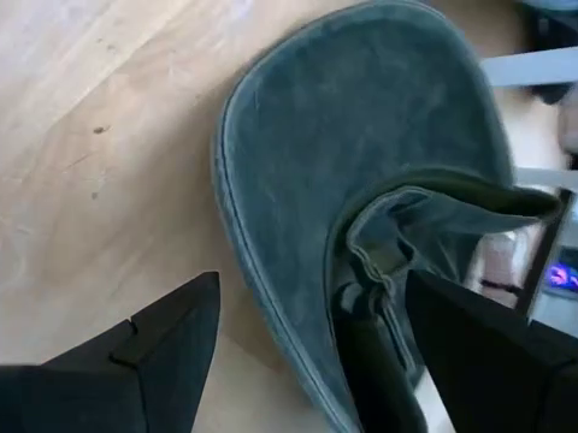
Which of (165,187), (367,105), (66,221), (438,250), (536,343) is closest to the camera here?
(536,343)

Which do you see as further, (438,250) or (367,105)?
(438,250)

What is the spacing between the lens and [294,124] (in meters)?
0.15

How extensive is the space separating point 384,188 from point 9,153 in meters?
0.15

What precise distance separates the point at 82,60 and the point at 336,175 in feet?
0.35

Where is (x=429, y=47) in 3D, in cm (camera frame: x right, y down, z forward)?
(6.2, -7.5, 17.4)

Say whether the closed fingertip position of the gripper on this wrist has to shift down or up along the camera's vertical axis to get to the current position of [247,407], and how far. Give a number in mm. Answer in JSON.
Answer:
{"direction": "down", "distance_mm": 76}

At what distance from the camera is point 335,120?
16.7 centimetres

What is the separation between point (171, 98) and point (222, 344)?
0.11m

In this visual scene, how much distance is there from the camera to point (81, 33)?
0.371ft

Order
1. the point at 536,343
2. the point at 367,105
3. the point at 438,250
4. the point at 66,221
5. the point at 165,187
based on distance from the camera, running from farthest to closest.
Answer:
the point at 438,250 > the point at 367,105 > the point at 165,187 > the point at 66,221 > the point at 536,343

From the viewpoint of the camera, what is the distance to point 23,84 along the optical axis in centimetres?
10.6

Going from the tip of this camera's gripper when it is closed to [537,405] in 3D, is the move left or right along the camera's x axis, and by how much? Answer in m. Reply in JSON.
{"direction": "right", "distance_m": 0.033}

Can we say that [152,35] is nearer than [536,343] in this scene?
No

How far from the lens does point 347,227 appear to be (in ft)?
0.58

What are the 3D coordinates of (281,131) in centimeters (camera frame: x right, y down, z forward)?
(-0.3, -3.3, 14.9)

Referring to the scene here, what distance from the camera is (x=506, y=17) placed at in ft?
1.00

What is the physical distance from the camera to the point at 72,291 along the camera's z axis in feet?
0.41

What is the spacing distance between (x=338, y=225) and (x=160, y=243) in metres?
0.08

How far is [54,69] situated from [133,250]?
6.3cm

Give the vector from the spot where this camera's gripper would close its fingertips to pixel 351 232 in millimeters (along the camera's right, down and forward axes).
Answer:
(22, -12, 67)

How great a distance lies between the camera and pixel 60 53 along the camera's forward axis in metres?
0.11

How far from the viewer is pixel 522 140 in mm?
397

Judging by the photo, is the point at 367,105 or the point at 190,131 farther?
the point at 367,105

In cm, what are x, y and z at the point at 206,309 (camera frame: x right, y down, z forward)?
(-1.9, 2.1, 8.8)

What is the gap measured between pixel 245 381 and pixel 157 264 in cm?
8.1

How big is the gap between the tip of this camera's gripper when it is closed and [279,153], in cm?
6.1
